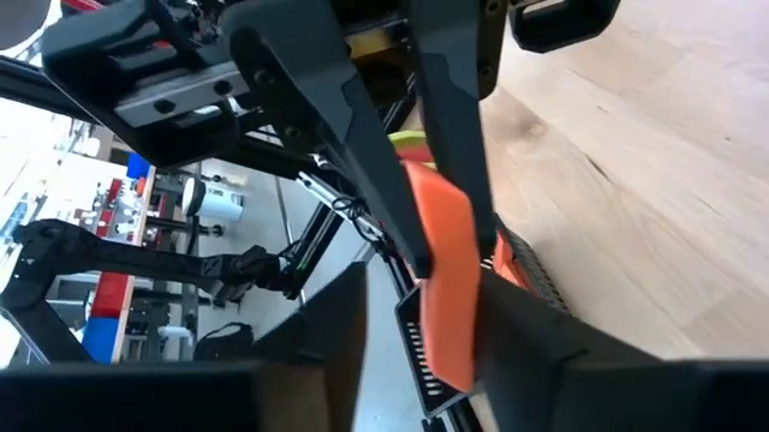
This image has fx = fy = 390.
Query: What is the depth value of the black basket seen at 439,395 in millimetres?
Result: roughly 343 mm
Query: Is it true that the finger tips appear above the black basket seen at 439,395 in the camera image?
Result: yes
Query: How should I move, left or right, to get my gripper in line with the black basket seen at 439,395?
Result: right
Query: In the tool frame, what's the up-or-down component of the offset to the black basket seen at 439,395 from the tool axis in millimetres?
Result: 215 mm down
